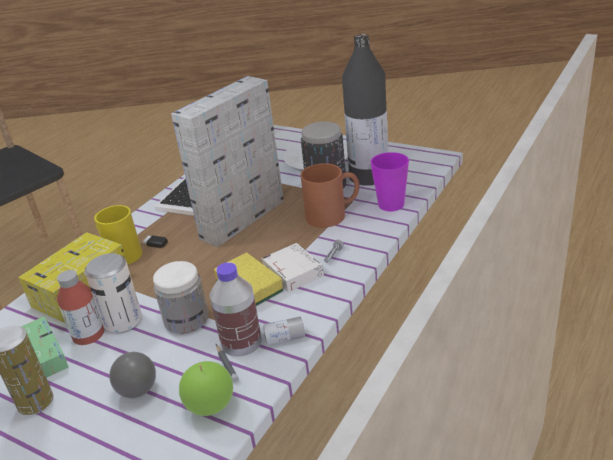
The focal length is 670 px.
Q1. Depth reading at point 368,181, in meters?
A1. 1.44 m.

Q2. Distance, the can near 113,293 to the ball near 132,375, in meters?
A2. 0.17 m.

Q3. Depth reading at the bottle near 79,309, in meters?
A3. 1.06 m.

Q4. Checking: how far is point 163,234 from my camera right now, in meters?
A4. 1.36 m.

